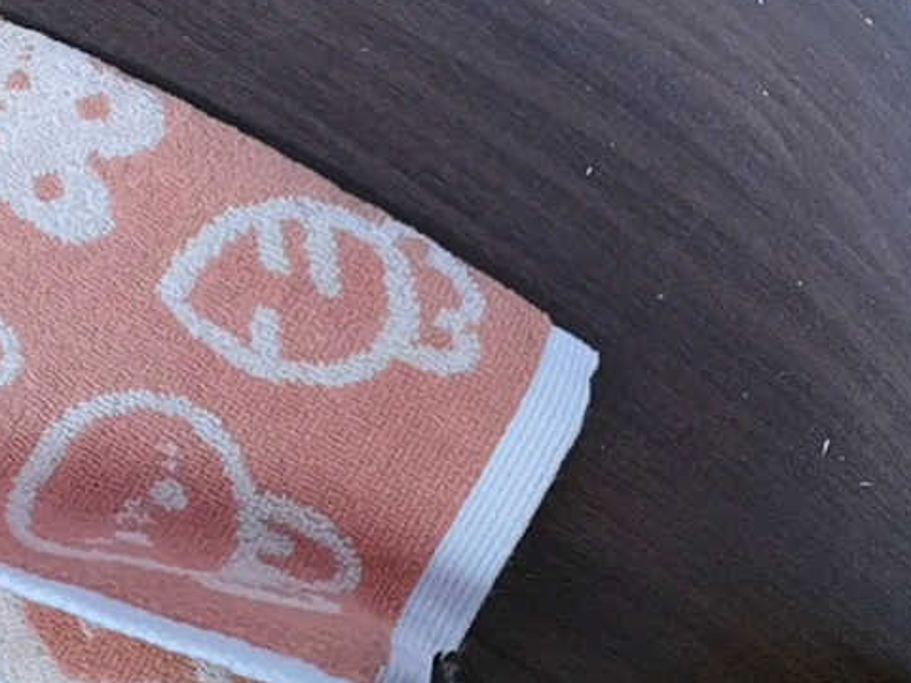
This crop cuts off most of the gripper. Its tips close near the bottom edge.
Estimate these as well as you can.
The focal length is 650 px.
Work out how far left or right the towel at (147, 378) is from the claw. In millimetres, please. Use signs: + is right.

-47

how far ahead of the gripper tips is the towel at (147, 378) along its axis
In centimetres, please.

4

